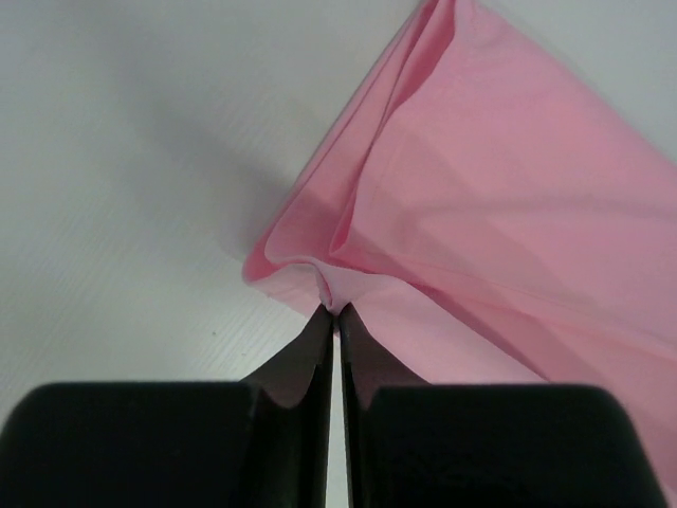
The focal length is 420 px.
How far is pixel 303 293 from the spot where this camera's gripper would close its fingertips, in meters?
0.095

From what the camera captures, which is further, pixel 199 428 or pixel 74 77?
pixel 74 77

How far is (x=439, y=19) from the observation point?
0.730ft

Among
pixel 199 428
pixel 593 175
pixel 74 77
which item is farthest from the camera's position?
pixel 593 175

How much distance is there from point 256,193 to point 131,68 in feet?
0.275

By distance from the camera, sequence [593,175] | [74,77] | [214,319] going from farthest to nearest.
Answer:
[593,175]
[214,319]
[74,77]

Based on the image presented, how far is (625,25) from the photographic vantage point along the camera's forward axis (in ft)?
0.830

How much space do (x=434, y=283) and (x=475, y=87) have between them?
0.385 ft

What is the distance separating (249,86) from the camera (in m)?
0.212

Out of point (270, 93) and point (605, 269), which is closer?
point (270, 93)

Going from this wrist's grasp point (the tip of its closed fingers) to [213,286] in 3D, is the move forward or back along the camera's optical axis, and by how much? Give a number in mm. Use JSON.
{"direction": "forward", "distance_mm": 84}

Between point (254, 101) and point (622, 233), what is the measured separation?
0.847 feet

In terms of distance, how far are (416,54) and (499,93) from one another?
5.7 cm

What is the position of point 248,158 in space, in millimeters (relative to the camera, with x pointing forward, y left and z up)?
(221, 49, 54)

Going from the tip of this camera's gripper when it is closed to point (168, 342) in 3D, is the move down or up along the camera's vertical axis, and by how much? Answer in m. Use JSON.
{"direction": "down", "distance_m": 0.029}

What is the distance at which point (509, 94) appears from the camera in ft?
0.796

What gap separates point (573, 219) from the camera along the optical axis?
0.892ft

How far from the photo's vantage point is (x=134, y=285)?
0.224 meters

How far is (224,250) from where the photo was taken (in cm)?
23.0

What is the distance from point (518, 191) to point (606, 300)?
4.44 inches

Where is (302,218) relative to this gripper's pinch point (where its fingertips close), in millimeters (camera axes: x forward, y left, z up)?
(85, 20, 41)

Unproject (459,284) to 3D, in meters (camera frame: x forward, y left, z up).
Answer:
(0.265, -0.076, -0.015)

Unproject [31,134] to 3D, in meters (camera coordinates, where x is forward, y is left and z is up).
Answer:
(0.197, 0.149, 0.060)

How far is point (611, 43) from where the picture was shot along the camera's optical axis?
25.3 centimetres

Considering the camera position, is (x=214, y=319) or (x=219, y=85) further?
(x=214, y=319)

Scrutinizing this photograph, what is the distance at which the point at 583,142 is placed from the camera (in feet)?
0.858

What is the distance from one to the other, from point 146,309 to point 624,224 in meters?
0.312
